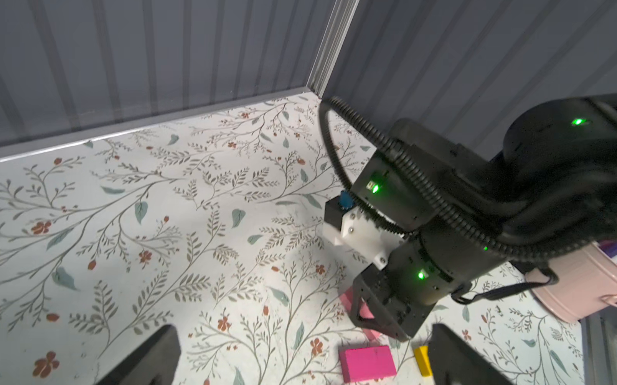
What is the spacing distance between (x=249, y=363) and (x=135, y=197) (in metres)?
0.233

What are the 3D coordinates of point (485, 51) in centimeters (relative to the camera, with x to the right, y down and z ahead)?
(31.8, -24.0, 47.1)

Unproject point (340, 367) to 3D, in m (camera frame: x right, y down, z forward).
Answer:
(0.035, 0.181, 0.288)

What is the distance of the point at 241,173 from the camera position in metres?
0.413

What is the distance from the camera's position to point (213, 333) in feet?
0.864

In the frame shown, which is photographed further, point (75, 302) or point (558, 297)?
point (558, 297)

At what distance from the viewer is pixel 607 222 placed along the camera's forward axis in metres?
0.121

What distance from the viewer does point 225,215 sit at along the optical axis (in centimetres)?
35.4

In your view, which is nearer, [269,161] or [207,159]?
[207,159]

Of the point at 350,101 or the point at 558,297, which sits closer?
the point at 558,297

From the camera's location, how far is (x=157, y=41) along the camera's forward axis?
0.375 m

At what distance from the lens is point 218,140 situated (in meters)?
0.440

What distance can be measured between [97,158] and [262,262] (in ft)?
0.847

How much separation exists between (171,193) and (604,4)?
0.653 m

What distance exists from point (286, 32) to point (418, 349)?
57.6cm

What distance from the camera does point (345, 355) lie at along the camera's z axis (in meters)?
0.284

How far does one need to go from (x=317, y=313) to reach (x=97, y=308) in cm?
22.8

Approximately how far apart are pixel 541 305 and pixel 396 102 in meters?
0.459

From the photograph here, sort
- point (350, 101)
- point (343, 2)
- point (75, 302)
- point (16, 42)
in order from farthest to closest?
point (350, 101) → point (343, 2) → point (16, 42) → point (75, 302)

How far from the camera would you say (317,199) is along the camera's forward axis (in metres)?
0.435

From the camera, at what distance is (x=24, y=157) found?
0.304 m

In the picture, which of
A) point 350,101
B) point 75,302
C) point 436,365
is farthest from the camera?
point 350,101

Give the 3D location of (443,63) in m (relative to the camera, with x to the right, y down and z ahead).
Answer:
(0.269, -0.242, 0.520)
